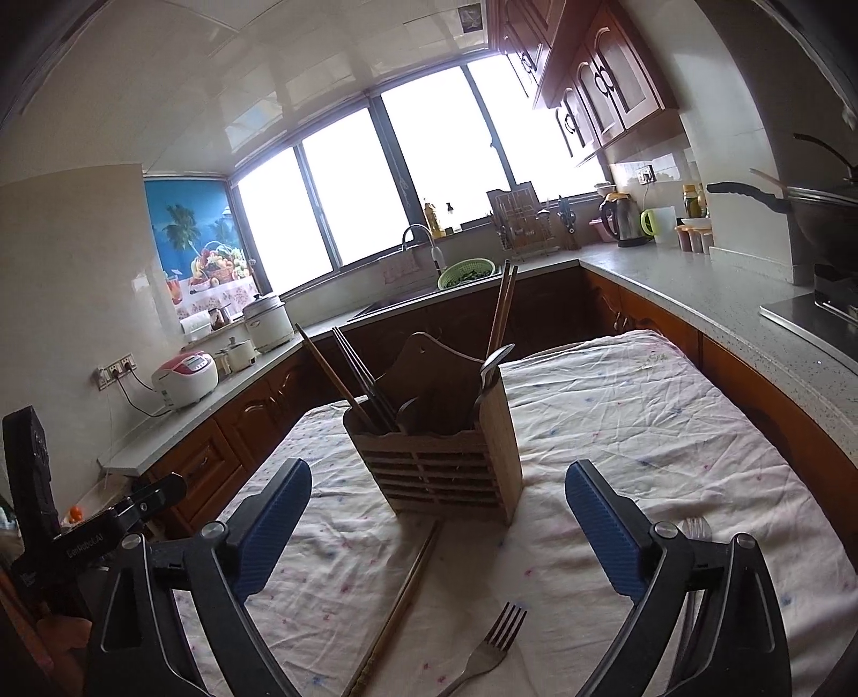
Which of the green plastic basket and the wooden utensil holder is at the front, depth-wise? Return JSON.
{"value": "wooden utensil holder"}

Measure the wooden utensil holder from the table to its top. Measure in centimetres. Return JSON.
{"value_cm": 11.9}

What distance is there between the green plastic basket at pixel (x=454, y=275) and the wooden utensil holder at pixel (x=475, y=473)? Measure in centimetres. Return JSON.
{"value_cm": 158.6}

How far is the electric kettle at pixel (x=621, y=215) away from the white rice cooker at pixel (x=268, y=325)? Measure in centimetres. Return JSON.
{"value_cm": 190.4}

